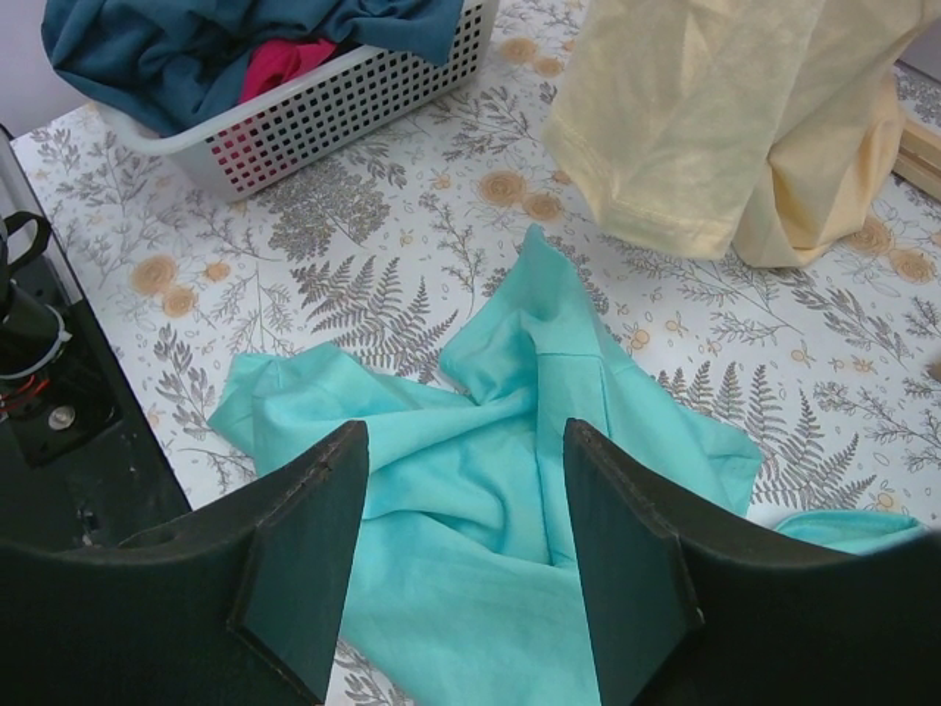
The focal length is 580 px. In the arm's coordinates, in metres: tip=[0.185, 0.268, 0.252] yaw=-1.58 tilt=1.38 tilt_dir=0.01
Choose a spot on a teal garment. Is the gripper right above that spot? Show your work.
Teal garment: at (465, 609)
Spot straight below the gripper: (498, 558)
Error right in the image ≈ -0.019 m
Error up in the image ≈ -0.024 m
Image right, in the arm's axes = (cos(yaw), sin(yaw)) = (cos(-1.58), sin(-1.58)) = (-0.009, -1.000)
Image up, in the arm's axes = (-sin(yaw), cos(yaw)) = (1.000, -0.009)
Move = error right · image right + error up · image up = -0.019 · (-0.009, -1.000) + (-0.024) · (1.000, -0.009) = (-0.024, 0.019) m
Goal = tip + move = (0.185, 0.268) + (-0.024, 0.019) = (0.161, 0.287) m
Length of the move = √((-0.024)² + 0.019²) = 0.031 m
Lined up (within 0.02 m)? 0.031 ≥ 0.02, so no
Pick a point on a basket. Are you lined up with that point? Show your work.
Basket: at (237, 153)
Spot straight below the gripper: (498, 558)
Error right in the image ≈ -0.197 m
Error up in the image ≈ 0.299 m
Image right, in the arm's axes = (cos(yaw), sin(yaw)) = (cos(-1.58), sin(-1.58)) = (-0.009, -1.000)
Image up, in the arm's axes = (-sin(yaw), cos(yaw)) = (1.000, -0.009)
Move = error right · image right + error up · image up = -0.197 · (-0.009, -1.000) + 0.299 · (1.000, -0.009) = (0.301, 0.194) m
Goal = tip + move = (0.185, 0.268) + (0.301, 0.194) = (0.486, 0.462) m
Length of the move = √(0.301² + 0.194²) = 0.358 m
Lined up (within 0.02 m)? 0.358 ≥ 0.02, so no
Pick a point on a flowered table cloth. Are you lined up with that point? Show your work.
Flowered table cloth: at (371, 253)
Spot straight below the gripper: (498, 558)
Error right in the image ≈ -0.102 m
Error up in the image ≈ 0.249 m
Image right, in the arm's axes = (cos(yaw), sin(yaw)) = (cos(-1.58), sin(-1.58)) = (-0.009, -1.000)
Image up, in the arm's axes = (-sin(yaw), cos(yaw)) = (1.000, -0.009)
Move = error right · image right + error up · image up = -0.102 · (-0.009, -1.000) + 0.249 · (1.000, -0.009) = (0.250, 0.100) m
Goal = tip + move = (0.185, 0.268) + (0.250, 0.100) = (0.435, 0.368) m
Length of the move = √(0.250² + 0.100²) = 0.269 m
Lined up (within 0.02 m)? 0.269 ≥ 0.02, so no
